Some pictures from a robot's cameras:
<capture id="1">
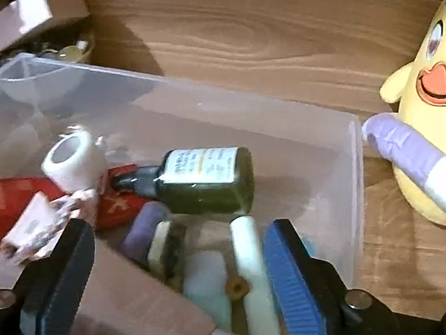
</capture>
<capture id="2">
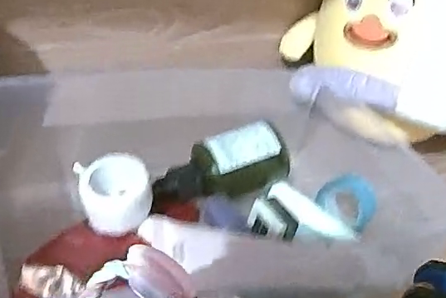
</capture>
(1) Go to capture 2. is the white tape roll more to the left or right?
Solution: Left
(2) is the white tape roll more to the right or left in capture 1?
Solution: Left
